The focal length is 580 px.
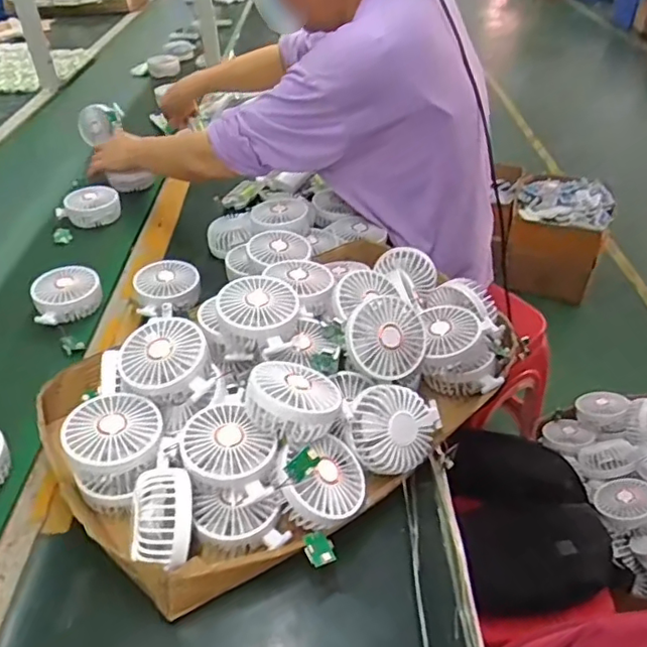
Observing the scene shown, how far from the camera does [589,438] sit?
1.006 metres

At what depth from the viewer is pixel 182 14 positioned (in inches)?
73.10

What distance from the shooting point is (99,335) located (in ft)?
2.449

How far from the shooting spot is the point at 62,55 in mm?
1569

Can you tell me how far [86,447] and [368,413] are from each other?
256 mm

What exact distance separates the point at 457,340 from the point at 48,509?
44.9cm

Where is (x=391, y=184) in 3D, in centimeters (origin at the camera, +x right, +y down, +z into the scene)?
(9.9, -20.2, 83.9)

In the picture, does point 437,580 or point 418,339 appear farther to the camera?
point 418,339

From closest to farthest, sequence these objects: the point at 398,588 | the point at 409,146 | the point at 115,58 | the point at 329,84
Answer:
the point at 398,588, the point at 329,84, the point at 409,146, the point at 115,58

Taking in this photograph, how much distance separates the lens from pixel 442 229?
882 millimetres

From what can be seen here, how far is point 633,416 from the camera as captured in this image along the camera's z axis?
37.75 inches

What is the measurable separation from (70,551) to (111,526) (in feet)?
0.135

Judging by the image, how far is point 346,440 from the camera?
1.865 feet

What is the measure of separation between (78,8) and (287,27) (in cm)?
120.1

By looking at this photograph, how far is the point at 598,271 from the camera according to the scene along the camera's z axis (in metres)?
1.790

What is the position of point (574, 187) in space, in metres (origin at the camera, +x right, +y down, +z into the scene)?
(0.756, -0.407, 1.732)

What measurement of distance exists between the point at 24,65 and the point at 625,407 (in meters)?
1.625

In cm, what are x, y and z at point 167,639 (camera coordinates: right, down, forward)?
(-13.0, 26.4, 48.1)

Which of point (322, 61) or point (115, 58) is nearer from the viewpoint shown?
point (322, 61)

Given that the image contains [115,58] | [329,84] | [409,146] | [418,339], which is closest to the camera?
[418,339]

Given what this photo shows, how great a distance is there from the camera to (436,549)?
0.545 meters

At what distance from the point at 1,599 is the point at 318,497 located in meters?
0.285

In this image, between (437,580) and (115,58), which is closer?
(437,580)
